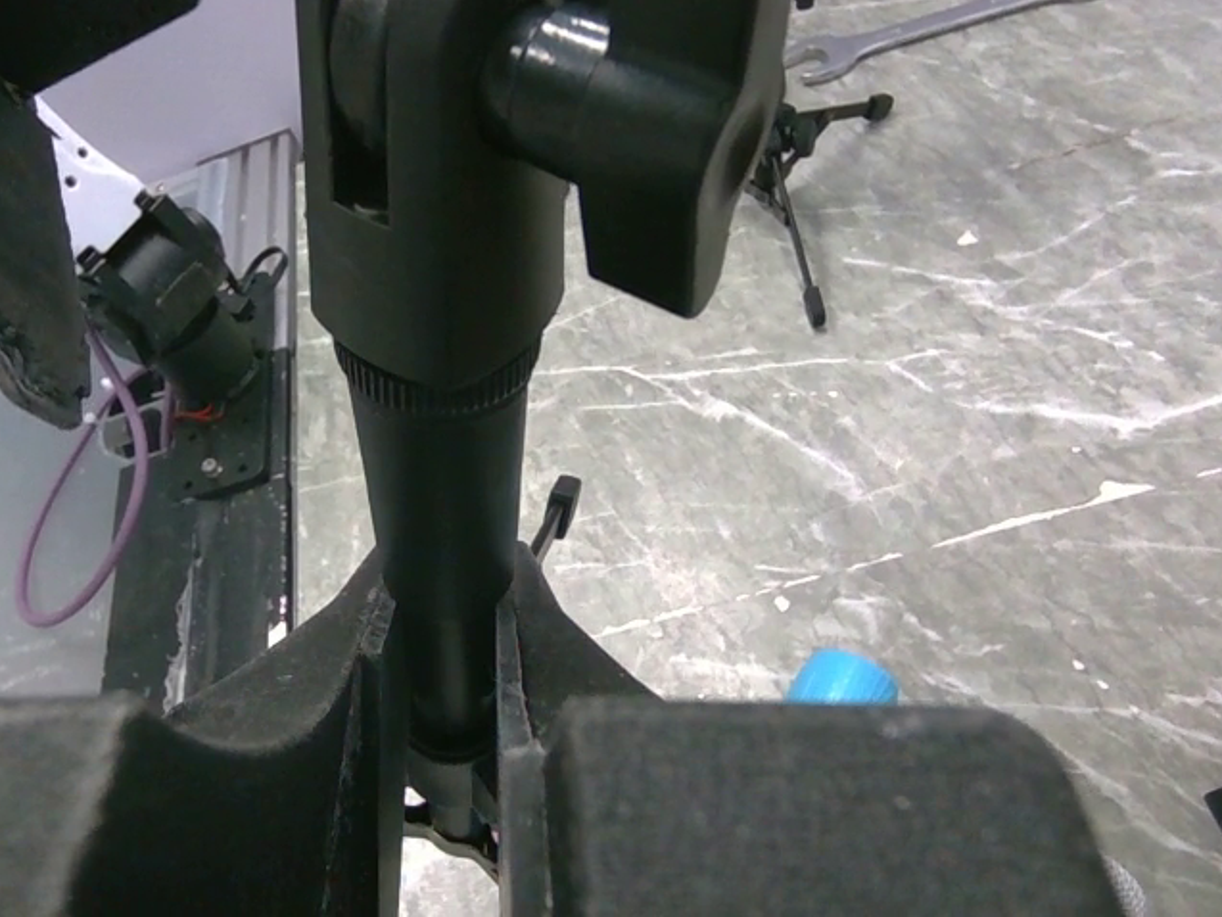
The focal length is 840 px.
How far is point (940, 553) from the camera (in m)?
0.395
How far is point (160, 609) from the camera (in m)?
0.505
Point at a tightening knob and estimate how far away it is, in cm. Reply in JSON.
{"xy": [630, 81], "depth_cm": 5.8}
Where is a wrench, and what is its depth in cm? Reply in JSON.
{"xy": [833, 52], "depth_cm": 61.1}
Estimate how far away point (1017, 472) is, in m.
0.405
